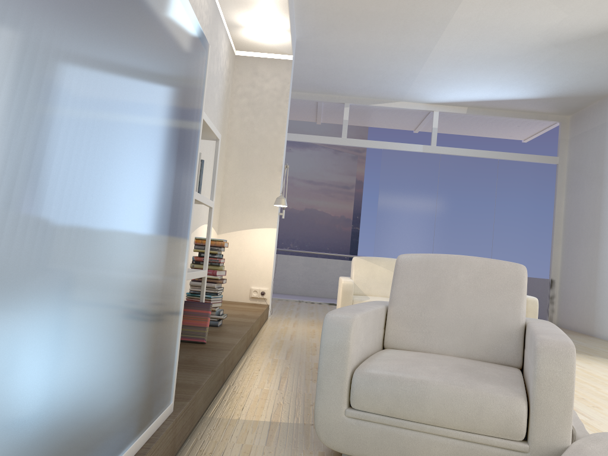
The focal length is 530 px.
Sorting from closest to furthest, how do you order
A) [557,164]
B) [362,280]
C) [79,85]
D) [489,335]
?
[79,85], [489,335], [362,280], [557,164]

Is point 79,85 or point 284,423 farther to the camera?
point 284,423

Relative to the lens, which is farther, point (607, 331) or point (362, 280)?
point (607, 331)

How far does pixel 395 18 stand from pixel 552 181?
4.65 meters

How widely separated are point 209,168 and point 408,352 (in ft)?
12.2

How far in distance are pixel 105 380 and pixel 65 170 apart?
1.82 feet

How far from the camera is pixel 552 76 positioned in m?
7.31

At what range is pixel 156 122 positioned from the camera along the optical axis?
4.78ft

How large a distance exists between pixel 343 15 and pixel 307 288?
17.6ft

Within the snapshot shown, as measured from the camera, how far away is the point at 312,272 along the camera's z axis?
10.0 meters

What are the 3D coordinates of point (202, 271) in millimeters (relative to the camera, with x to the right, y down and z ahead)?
(-654, 277, 3383)

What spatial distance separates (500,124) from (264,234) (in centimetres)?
554

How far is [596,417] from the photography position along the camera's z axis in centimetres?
308

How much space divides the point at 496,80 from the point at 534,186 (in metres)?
2.27

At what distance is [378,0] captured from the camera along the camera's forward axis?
564 cm

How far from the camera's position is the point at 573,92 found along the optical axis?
7886 millimetres

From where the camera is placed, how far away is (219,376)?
284 cm

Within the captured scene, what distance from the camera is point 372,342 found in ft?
7.82

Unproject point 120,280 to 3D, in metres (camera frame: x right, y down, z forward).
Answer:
(-0.45, 0.13, 1.29)

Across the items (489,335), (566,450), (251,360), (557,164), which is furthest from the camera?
(557,164)

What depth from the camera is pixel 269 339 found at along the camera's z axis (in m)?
4.81

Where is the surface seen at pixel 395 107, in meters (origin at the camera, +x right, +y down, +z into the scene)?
(1.58, -2.07, 9.08)

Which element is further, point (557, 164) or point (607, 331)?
point (557, 164)
